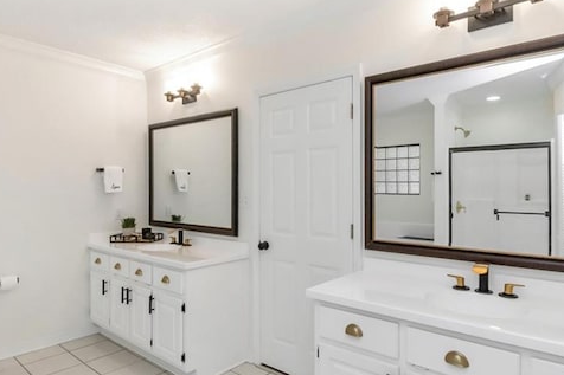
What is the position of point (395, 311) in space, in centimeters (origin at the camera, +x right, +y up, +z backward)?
(46, -51, -151)

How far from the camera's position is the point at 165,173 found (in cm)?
371

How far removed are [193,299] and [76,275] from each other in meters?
1.54

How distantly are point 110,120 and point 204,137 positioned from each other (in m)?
1.07

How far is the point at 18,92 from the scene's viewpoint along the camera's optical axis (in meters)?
3.16

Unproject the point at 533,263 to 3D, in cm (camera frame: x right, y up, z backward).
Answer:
(116, -35, -165)

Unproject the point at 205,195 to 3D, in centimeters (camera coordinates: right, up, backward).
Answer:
(-65, -7, -329)

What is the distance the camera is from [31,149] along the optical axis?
3.22 metres

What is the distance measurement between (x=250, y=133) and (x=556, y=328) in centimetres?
225

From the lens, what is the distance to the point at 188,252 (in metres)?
3.08

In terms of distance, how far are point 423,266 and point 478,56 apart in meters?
1.13

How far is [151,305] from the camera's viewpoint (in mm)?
2799

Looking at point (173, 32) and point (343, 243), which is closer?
point (343, 243)

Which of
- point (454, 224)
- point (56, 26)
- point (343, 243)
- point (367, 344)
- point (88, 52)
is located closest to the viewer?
point (367, 344)

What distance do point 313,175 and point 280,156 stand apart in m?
0.33

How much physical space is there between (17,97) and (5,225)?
3.37ft

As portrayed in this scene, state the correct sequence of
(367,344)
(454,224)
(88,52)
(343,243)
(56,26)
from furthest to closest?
(88,52)
(56,26)
(343,243)
(454,224)
(367,344)

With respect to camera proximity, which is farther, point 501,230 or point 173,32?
point 173,32

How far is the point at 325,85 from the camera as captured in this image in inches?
96.2

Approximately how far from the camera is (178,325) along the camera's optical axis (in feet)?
8.48

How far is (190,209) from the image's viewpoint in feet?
11.2

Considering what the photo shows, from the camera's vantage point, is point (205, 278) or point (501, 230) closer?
point (501, 230)

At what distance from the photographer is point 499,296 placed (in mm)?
1680
